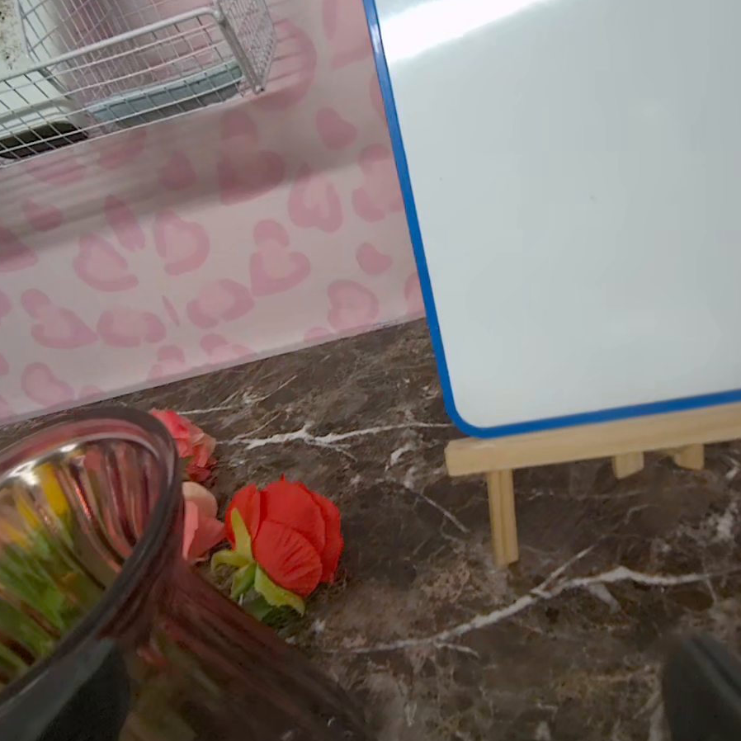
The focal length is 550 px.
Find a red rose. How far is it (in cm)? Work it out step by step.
Pixel: (200, 443)
Edges: (174, 412), (210, 477)
Size in the image = √((210 - 174)² + (477 - 412)²) = 74 px
Physical size ≈ 6.2 cm
Depth = focal length · physical size / size in the image = 550 · 6.2 / 74 = 46.1 cm
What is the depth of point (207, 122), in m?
0.51
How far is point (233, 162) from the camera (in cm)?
52.5
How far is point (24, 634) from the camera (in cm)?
17.8
